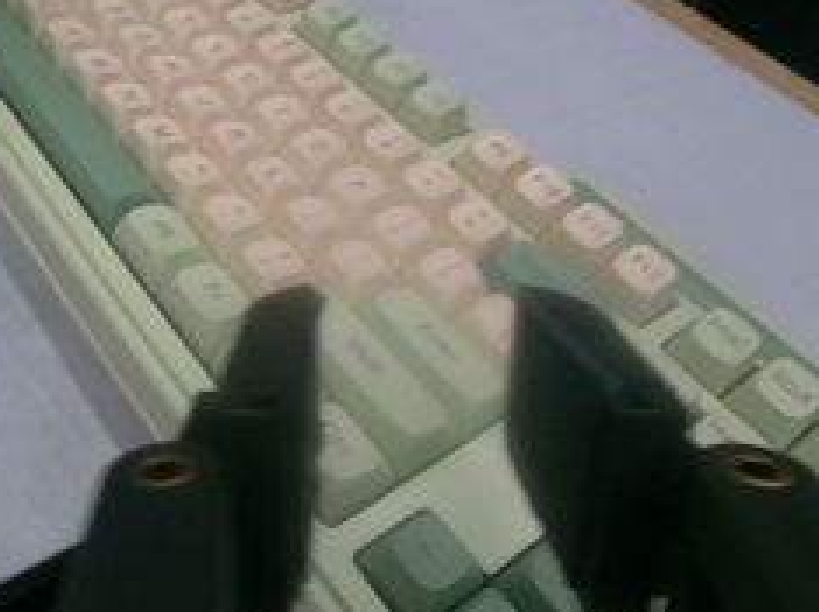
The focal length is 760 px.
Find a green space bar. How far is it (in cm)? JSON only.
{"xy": [96, 166], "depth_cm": 19.7}
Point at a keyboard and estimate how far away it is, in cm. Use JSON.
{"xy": [225, 152], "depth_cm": 21.1}
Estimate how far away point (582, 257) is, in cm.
20.6
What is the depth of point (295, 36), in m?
0.268
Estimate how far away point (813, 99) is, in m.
0.451
